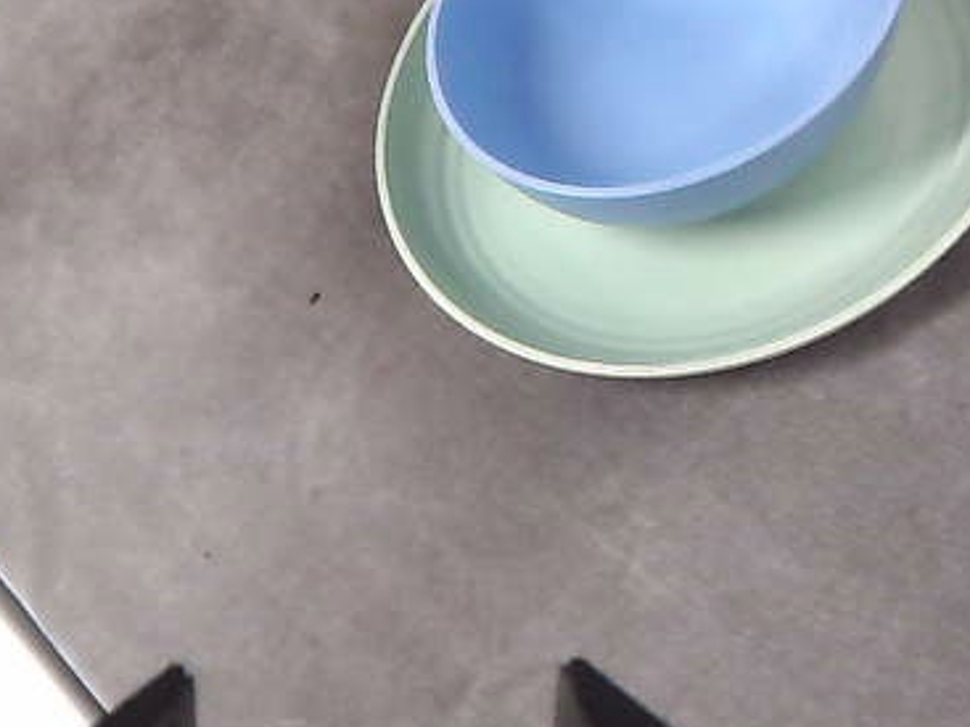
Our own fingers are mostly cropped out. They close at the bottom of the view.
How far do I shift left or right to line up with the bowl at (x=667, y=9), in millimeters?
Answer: Right 98 millimeters.
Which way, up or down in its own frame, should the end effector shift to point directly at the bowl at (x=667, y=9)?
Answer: Up.
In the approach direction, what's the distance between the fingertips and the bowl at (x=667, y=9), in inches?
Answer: ~12.2 inches.
